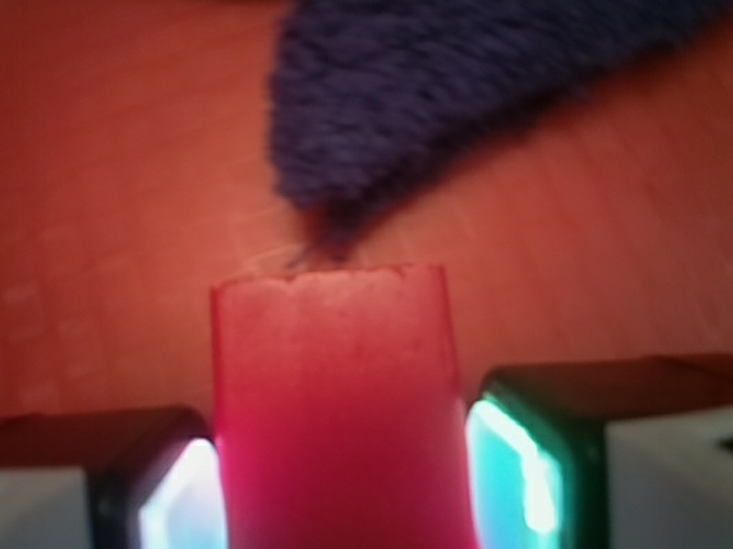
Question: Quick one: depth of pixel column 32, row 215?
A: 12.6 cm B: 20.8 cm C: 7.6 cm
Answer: C

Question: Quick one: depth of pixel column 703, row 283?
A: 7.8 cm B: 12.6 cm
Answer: A

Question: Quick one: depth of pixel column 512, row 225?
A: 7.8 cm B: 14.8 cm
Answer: A

